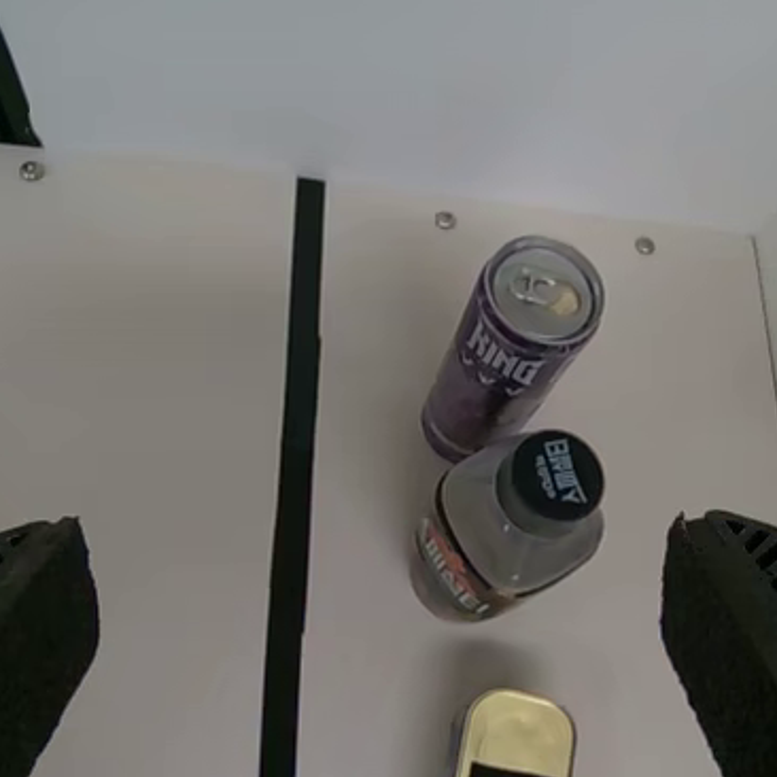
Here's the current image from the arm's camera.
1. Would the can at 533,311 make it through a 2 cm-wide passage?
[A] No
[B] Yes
A
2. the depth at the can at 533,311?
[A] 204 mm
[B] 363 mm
B
